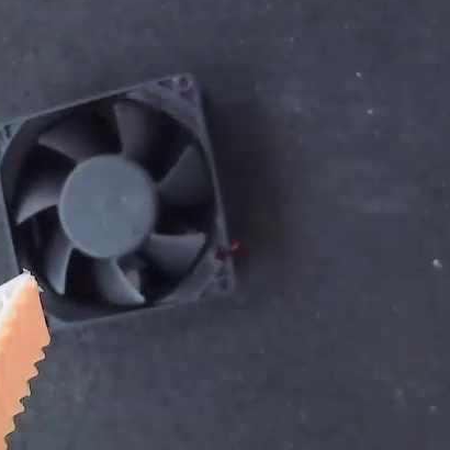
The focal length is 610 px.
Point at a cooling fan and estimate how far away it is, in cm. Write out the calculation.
Pixel: (109, 181)
Endpoints: (91, 97), (133, 309)
Size in pixels = sqrt((133 - 91)**2 + (309 - 97)**2) = 216 px
Physical size ~ 9.0 cm
Depth = focal length * physical size / size in pixels = 610 * 9.0 / 216 = 25.4 cm
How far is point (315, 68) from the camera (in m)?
0.274
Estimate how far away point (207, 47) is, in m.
0.272
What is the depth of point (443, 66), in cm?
27.6
